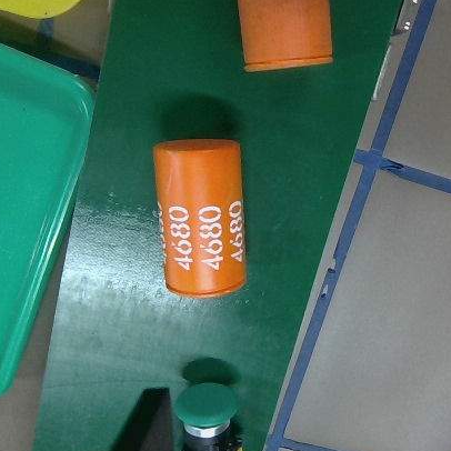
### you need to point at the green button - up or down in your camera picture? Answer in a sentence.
Head down to aim at the green button.

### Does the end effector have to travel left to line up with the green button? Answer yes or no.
Yes

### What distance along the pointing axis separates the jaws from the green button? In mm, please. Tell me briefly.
149 millimetres.

